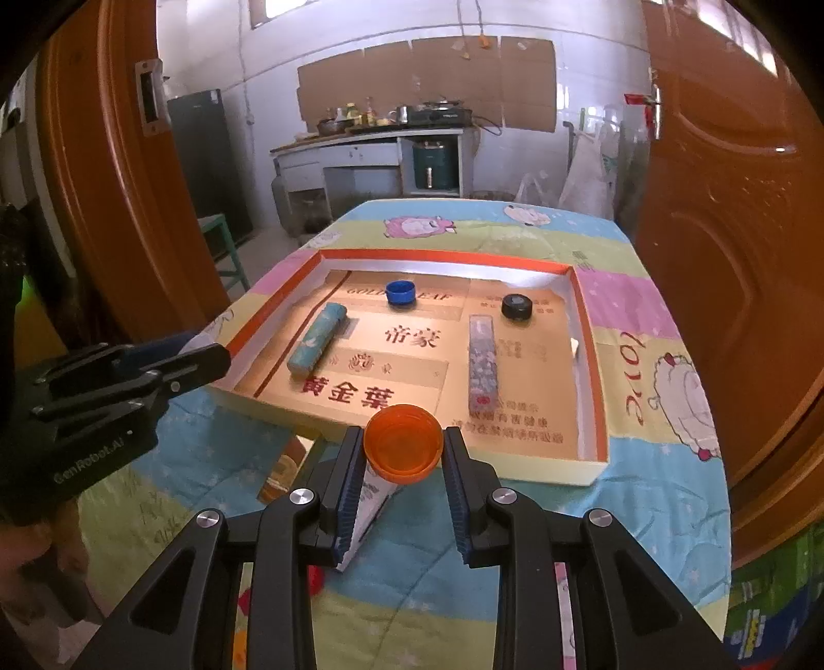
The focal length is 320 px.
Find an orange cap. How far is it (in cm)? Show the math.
Location: (401, 438)
Edge pixels: (403, 404), (403, 484)
Apparent span = 484 − 404 = 80 px
Real span ≈ 3.0 cm
Depth = focal length × real span / apparent span = 320 × 3.0 / 80 = 12.0 cm
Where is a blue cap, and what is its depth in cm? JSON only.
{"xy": [399, 291], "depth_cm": 32.2}
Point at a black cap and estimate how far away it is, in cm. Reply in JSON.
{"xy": [516, 305], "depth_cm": 27.8}
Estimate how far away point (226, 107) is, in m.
1.805
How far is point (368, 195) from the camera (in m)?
1.939
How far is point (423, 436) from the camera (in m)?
0.113
